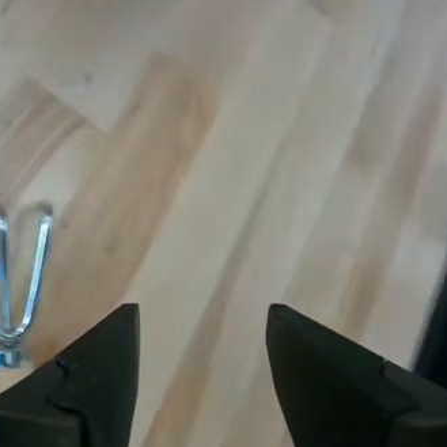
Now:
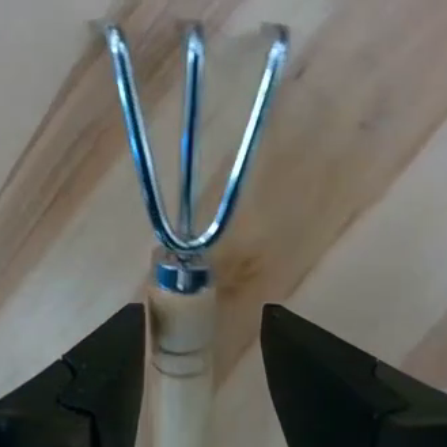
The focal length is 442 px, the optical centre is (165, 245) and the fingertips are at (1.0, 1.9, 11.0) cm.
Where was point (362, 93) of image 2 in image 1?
[102, 232]
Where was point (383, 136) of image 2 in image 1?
[120, 255]
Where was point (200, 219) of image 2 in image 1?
[16, 318]
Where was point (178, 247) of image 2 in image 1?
[5, 338]
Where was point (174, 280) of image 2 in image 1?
[4, 360]
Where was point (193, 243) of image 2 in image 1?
[15, 334]
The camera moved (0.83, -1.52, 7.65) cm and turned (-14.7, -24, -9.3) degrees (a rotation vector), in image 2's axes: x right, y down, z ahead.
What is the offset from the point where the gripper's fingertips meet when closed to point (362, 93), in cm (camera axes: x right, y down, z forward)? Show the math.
Match in image 1: (102, 232)
Lens distortion: small
Corrected for the turn = (102, 232) rotated by (14.7, 24, 9.3) degrees = (306, 117)
Parallax in x = 306 - 362 = -56 px
Pixels from centre = 306 - 165 = 141 px
Depth = (focal length · move right - pixels from centre · move ahead) / parallax = (442 · 0.83 - 141 · 7.65) / (-56) = (366.86 - 1078.65) / (-56) = -711.79 / (-56) = 12.7 cm
Right of the camera = (x - centre x) · depth / focal length = (362 - 165) · 12.7 / 442 = 5.7 cm
Down from the camera = (y - centre y) · depth / focal length = (93 - 245) · 12.7 / 442 = -4.4 cm
Offset = (right, down, depth) - fingertips = (5.7, -4.4, 12.7) - (1.0, 1.9, 11.0) = (4.7, -6.3, 1.7) cm
Between the fingers? no
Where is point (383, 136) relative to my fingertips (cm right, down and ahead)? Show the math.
Match in image 1: (120, 255)
Lens distortion: small
Corrected for the turn = (120, 255) rotated by (14.7, 24, 9.3) degrees = (321, 144)
Parallax in x = 321 - 383 = -62 px
Pixels from centre = 321 - 165 = 156 px
Depth = (focal length · move right - pixels from centre · move ahead) / parallax = (442 · 0.83 - 156 · 7.65) / (-62) = (366.86 - 1193.4) / (-62) = -826.54 / (-62) = 13.3 cm
Right of the camera = (x - centre x) · depth / focal length = (383 - 165) · 13.3 / 442 = 6.6 cm
Down from the camera = (y - centre y) · depth / focal length = (136 - 245) · 13.3 / 442 = -3.3 cm
Offset = (right, down, depth) - fingertips = (6.6, -3.3, 13.3) - (1.0, 1.9, 11.0) = (5.6, -5.2, 2.3) cm
Between the fingers? no
